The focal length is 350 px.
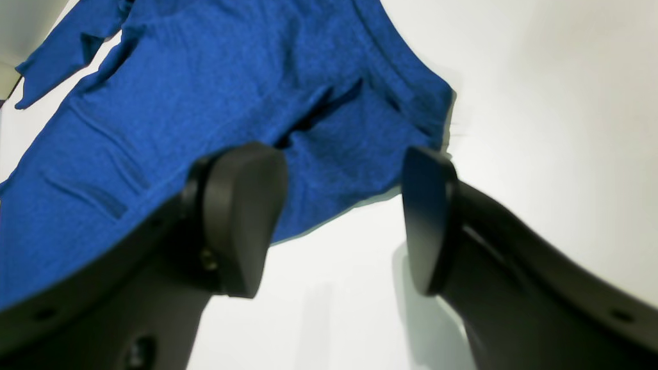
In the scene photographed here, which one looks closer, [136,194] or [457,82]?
[457,82]

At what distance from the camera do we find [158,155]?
334 mm

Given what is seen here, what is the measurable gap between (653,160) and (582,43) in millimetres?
61

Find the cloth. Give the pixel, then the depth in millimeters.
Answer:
[212, 75], 315 millimeters

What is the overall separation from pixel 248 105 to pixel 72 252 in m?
0.273

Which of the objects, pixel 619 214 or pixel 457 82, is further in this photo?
pixel 457 82

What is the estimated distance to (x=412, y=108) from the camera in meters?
0.193

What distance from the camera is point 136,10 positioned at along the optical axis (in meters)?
0.433

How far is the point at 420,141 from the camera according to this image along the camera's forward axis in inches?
7.38

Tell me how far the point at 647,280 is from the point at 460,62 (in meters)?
0.128

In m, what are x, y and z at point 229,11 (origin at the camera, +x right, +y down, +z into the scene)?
(-0.089, -0.156, 0.324)

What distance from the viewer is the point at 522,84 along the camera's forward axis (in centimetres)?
16.3

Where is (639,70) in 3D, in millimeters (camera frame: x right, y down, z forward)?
(128, -48, 136)

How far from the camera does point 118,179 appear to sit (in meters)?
0.365

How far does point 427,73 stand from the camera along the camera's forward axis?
0.193 m

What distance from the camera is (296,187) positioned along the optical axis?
0.744 ft

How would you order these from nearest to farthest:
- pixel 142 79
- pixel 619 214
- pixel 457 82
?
pixel 619 214, pixel 457 82, pixel 142 79

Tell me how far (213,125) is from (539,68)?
23.8 centimetres
